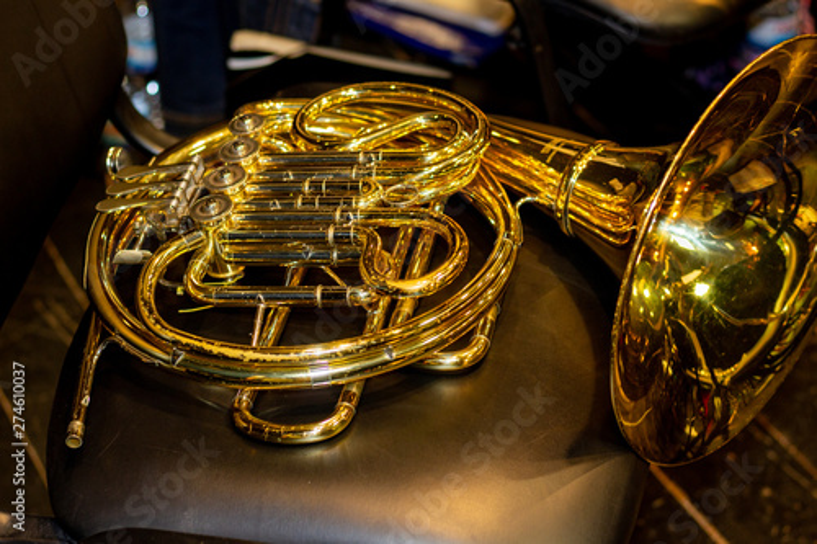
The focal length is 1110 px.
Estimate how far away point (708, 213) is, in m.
0.829
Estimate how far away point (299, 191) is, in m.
0.915
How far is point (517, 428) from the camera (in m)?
0.820
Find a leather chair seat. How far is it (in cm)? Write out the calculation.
Pixel: (391, 448)
Edges: (53, 487), (607, 409)
Size in the image = √((607 − 53)² + (487 − 409)²) = 559 px
Real size ≈ 41.0 cm
Distance = focal length × real size / size in the image = 1110 × 41.0 / 559 = 81.4 cm
